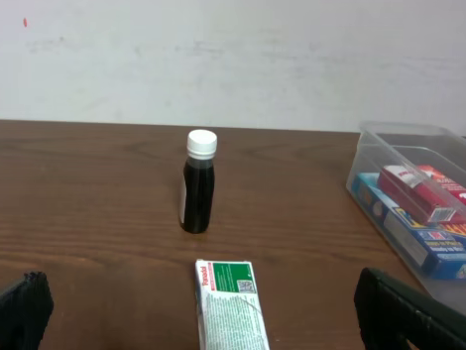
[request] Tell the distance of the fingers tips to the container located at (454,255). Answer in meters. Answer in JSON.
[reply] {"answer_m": 0.333}
